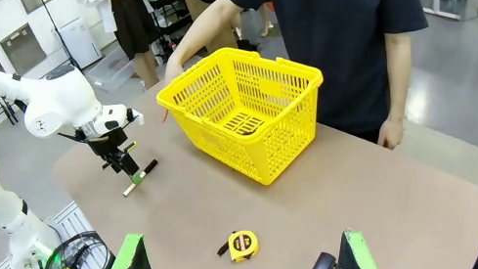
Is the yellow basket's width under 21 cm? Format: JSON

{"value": false}

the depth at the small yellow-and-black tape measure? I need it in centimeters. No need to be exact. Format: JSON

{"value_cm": 68}

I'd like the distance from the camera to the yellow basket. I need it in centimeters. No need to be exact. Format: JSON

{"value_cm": 103}

